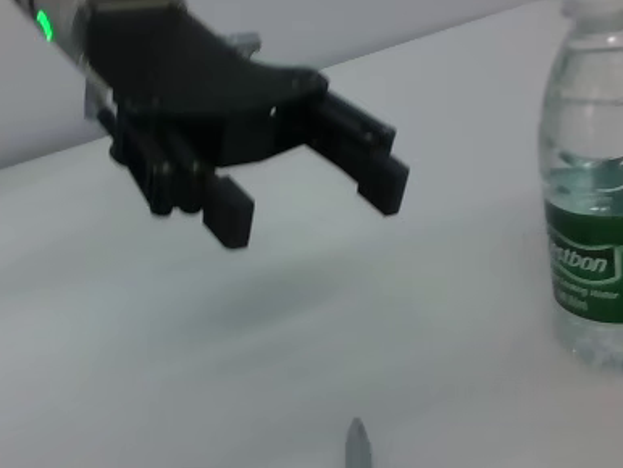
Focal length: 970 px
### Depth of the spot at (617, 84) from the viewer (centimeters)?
Around 38.7cm.

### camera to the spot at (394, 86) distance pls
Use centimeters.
It's about 80.2cm away.

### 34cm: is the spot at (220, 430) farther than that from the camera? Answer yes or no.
Yes

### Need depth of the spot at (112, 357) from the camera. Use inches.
I'd say 20.9in.

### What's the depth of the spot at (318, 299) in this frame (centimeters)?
It's about 54.3cm away.

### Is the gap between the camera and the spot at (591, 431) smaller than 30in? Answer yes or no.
Yes

